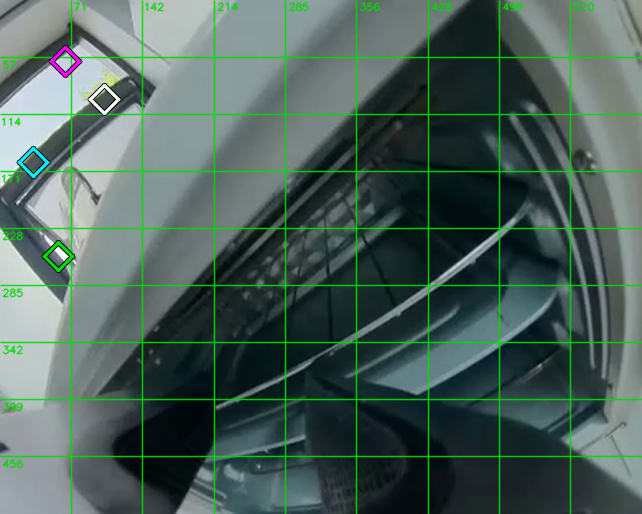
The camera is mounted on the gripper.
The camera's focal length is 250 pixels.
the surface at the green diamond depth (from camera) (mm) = 672
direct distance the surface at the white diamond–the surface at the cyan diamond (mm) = 454
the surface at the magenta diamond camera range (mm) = 704
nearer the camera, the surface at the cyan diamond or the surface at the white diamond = surface at the cyan diamond
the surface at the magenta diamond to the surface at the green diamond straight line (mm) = 1213
